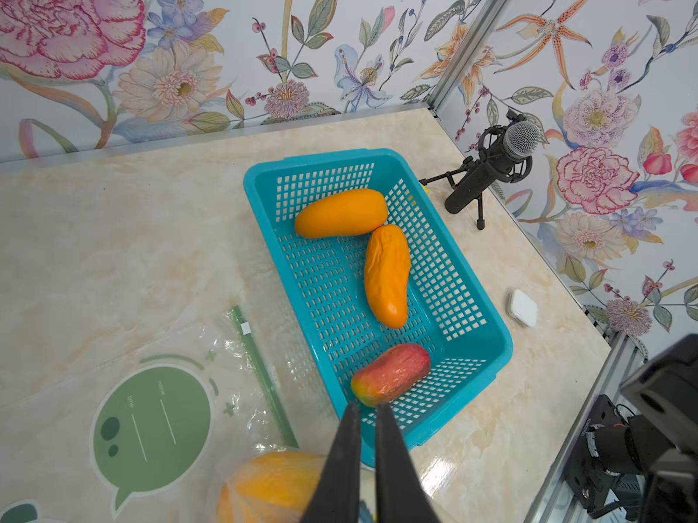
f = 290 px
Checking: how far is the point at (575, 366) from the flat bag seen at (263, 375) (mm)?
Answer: It comes to 589 millimeters.
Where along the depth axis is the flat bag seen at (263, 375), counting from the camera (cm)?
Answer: Approximately 37.3 centimeters.
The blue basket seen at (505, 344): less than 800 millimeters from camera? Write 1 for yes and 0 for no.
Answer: 1
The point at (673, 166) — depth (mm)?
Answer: Close to 503 millimeters.
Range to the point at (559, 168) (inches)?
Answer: It's roughly 25.6 inches from the lens.
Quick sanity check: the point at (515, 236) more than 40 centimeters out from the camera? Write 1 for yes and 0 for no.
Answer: 1
